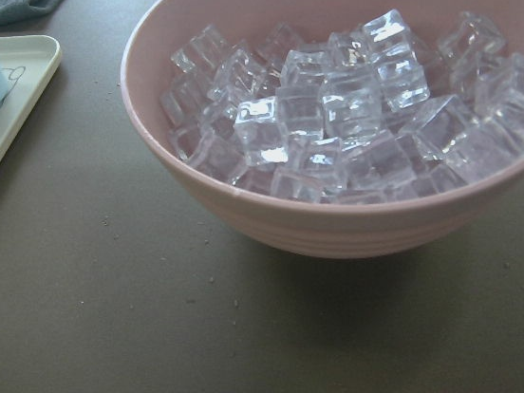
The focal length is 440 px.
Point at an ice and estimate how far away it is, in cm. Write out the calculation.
Location: (260, 129)
Edge pixels: (238, 136), (284, 128)
Apparent span = sqrt((284 - 238)**2 + (136 - 128)**2) = 47 px
Physical span ~ 2.2 cm
Distance from the camera = focal length * physical span / apparent span = 440 * 2.2 / 47 = 20.6 cm
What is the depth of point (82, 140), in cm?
32.0
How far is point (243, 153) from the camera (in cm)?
20.7
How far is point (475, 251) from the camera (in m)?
0.227
